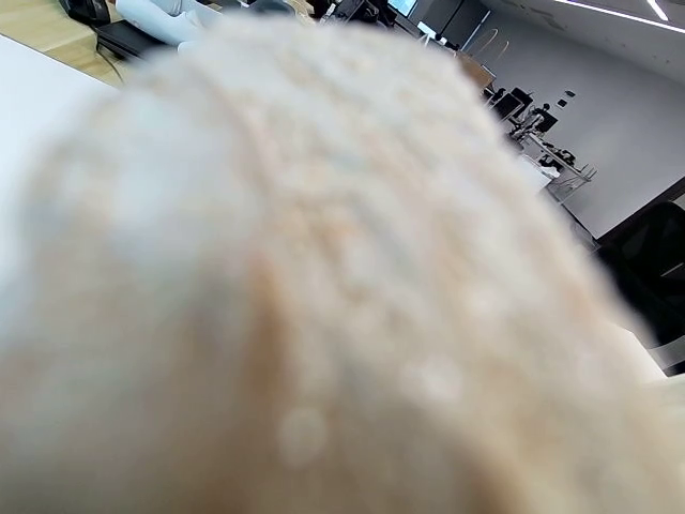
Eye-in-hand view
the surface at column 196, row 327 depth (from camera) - 1.9 in
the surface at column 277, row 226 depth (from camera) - 2.6 in
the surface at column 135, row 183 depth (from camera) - 3.1 in
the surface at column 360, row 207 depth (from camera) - 3.1 in
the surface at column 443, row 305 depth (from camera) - 2.4 in
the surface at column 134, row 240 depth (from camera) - 2.4 in
